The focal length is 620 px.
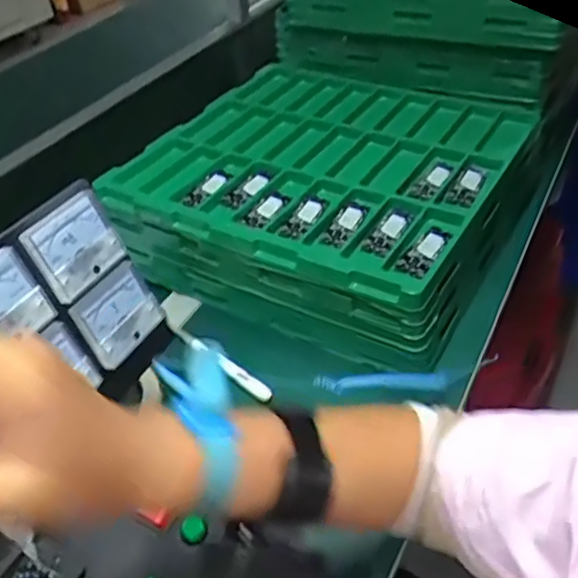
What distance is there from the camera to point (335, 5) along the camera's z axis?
883 mm

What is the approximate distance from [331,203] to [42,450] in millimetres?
489

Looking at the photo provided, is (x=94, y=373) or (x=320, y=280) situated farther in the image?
(x=320, y=280)

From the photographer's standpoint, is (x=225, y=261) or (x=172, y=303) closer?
(x=225, y=261)

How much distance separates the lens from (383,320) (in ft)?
1.854

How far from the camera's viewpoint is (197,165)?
0.768m

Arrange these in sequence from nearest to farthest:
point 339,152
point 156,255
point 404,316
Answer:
1. point 404,316
2. point 156,255
3. point 339,152

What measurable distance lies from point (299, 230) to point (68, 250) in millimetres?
255

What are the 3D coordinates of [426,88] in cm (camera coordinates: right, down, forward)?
(21.7, -31.7, 97.0)

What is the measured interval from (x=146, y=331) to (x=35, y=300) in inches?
4.01

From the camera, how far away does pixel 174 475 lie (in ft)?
0.922

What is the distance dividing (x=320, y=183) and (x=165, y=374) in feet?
1.326

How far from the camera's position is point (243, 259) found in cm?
62.3

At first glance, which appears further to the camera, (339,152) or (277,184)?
(339,152)

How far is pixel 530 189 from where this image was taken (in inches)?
32.65

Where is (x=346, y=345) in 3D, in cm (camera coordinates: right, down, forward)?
(5.8, 5.7, 61.7)

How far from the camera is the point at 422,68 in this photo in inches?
38.37

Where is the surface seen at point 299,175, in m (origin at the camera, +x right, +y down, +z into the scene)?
(0.013, -0.130, 0.705)

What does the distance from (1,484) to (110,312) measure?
259mm

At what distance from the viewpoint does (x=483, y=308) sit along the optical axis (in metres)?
0.786

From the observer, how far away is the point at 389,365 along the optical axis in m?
0.601

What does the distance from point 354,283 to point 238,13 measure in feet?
4.386

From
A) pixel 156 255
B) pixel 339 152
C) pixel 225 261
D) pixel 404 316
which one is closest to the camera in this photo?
pixel 404 316
